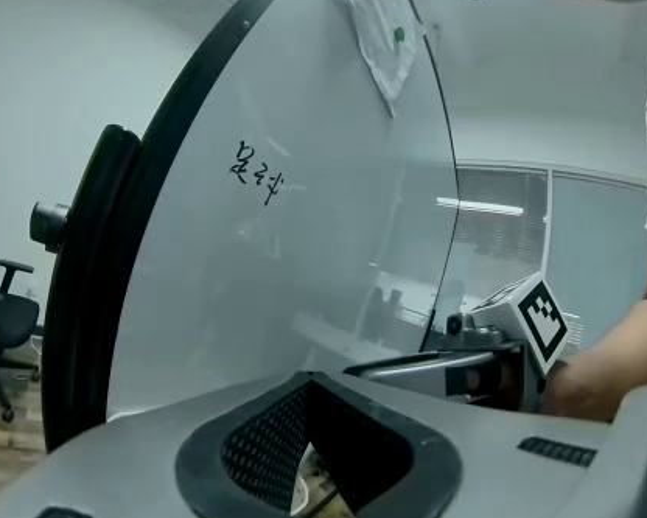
- more distant: the spot at pixel column 450, row 148 or the spot at pixel column 274, row 128: spot at pixel column 450, row 148
- more distant: the spot at pixel column 498, row 237 or the spot at pixel column 192, row 95: spot at pixel column 498, row 237
- more distant: the spot at pixel column 465, row 122 or the spot at pixel column 282, row 120: spot at pixel column 465, row 122
- distance from the spot at pixel column 465, row 122 to the spot at pixel column 498, row 237 (centimeters): 114.1
